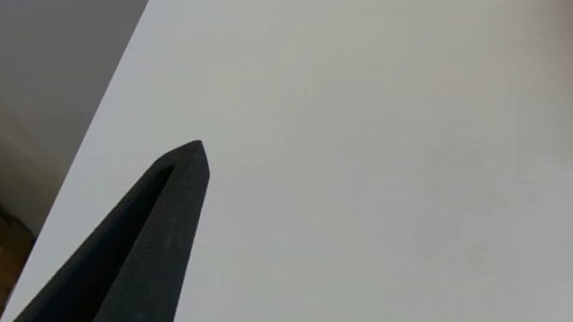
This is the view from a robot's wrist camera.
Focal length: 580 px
From where the camera is, is point (373, 10) the more distant one compared to point (211, 233)? Answer: yes
Estimate the camera's range to point (455, 40). Report lengths in inches. Answer: 17.2
depth from camera for point (58, 320)
Report lengths in inches. Answer: 3.3
I'm trying to tell which is farther from the camera, point (468, 234) or point (128, 128). Answer: point (128, 128)
distance camera point (436, 107)
Report lengths in inches. Answer: 15.4
Using depth, how far is point (128, 128) from point (211, 233), in inches? Answer: 5.2
So how far is point (455, 40) from point (58, 320), in inches? Answer: 15.9
